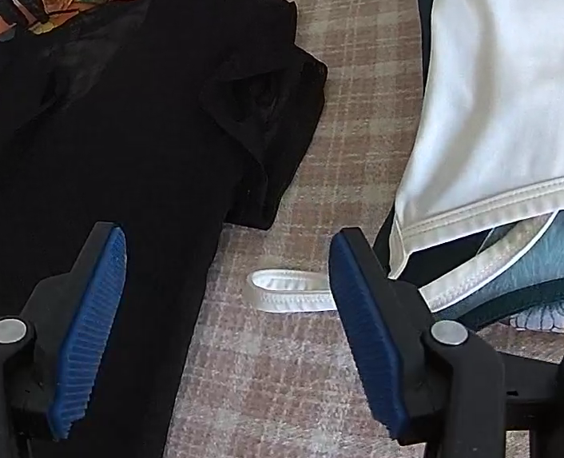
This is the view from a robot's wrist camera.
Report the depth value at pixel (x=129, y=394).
Approximately 230 millimeters.
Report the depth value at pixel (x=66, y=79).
Approximately 375 millimeters.
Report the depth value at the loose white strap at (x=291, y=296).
Approximately 224 millimeters.
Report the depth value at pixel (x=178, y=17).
Approximately 336 millimeters.
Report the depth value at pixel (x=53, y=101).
Approximately 362 millimeters.
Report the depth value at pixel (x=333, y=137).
Approximately 255 millimeters.
